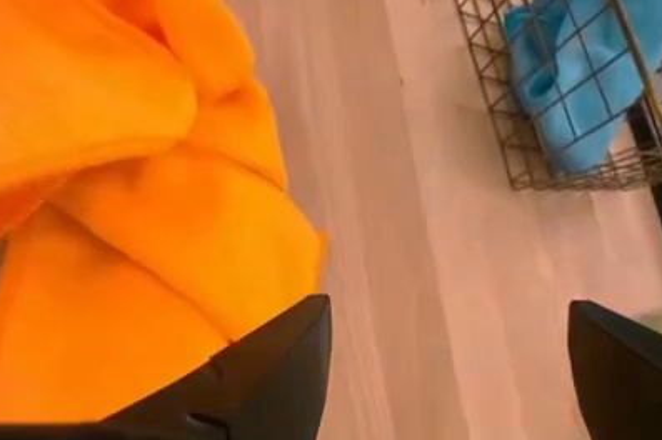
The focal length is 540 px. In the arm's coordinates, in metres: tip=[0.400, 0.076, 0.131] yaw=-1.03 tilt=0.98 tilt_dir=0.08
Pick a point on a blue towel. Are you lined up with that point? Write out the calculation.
Blue towel: at (576, 105)
Going straight down, the gripper lands at: (231, 405)
Error right in the picture: about 0.179 m
Error up in the picture: about 0.197 m
Picture right, in the arm's axes = (cos(yaw), sin(yaw)) = (cos(-1.03), sin(-1.03)) = (0.515, -0.857)
Picture up, in the arm's axes = (-sin(yaw), cos(yaw)) = (0.857, 0.515)
Move = error right * picture right + error up * picture up = 0.179 * (0.515, -0.857) + 0.197 * (0.857, 0.515) = (0.261, -0.052) m
New position = tip + move = (0.400, 0.076) + (0.261, -0.052) = (0.661, 0.024) m
Length of the move = sqrt(0.261^2 + (-0.052)^2) = 0.266 m
Lined up (within 0.02 m)? 0.266 >= 0.02, so no
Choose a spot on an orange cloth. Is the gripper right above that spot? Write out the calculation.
Orange cloth: at (72, 134)
Going straight down, the gripper lands at: (231, 405)
Error right in the picture: about -0.077 m
Error up in the picture: about 0.059 m
Picture right, in the arm's axes = (cos(yaw), sin(yaw)) = (cos(-1.03), sin(-1.03)) = (0.515, -0.857)
Picture up, in the arm's axes = (-sin(yaw), cos(yaw)) = (0.857, 0.515)
Move = error right * picture right + error up * picture up = -0.077 * (0.515, -0.857) + 0.059 * (0.857, 0.515) = (0.011, 0.096) m
New position = tip + move = (0.400, 0.076) + (0.011, 0.096) = (0.411, 0.172) m
Length of the move = sqrt(0.011^2 + 0.096^2) = 0.097 m
Lined up (within 0.02 m)? 0.097 >= 0.02, so no
